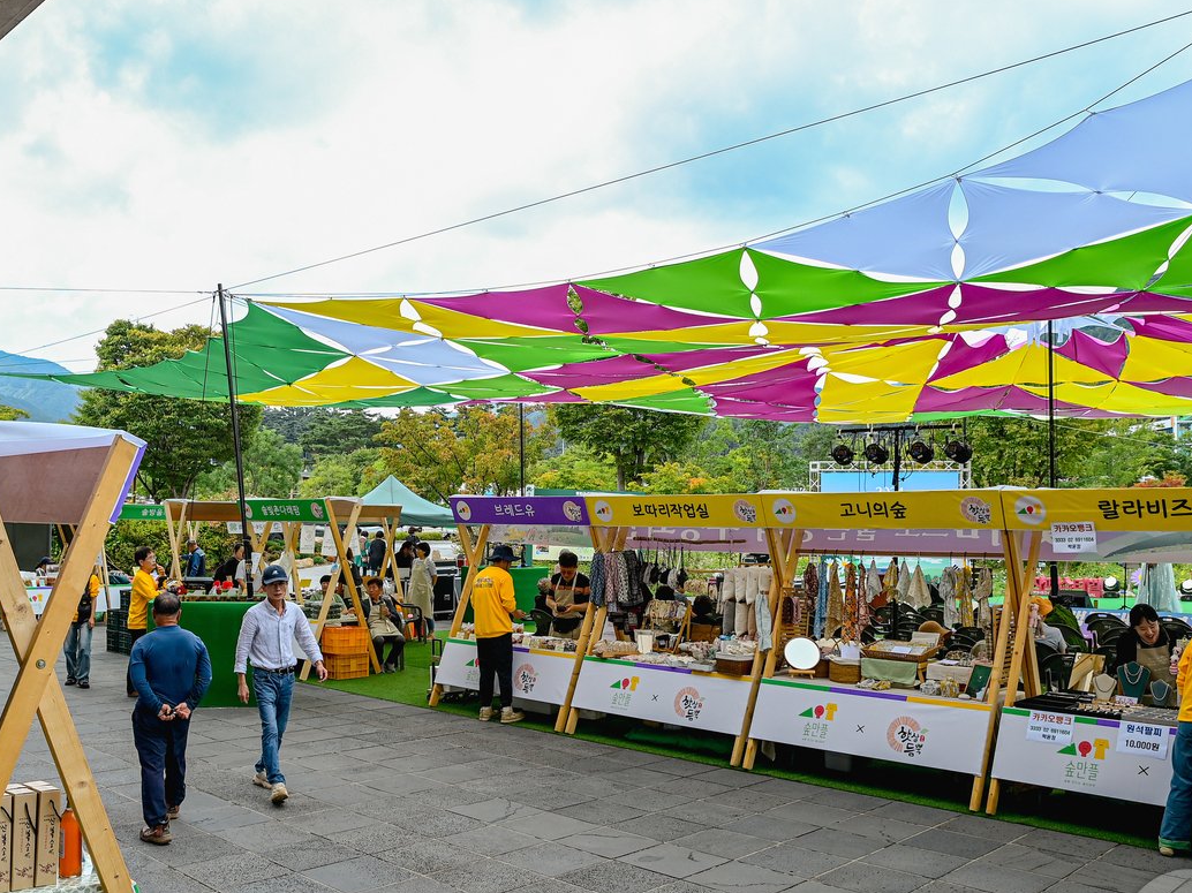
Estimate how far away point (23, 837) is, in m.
3.912
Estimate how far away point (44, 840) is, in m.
3.977
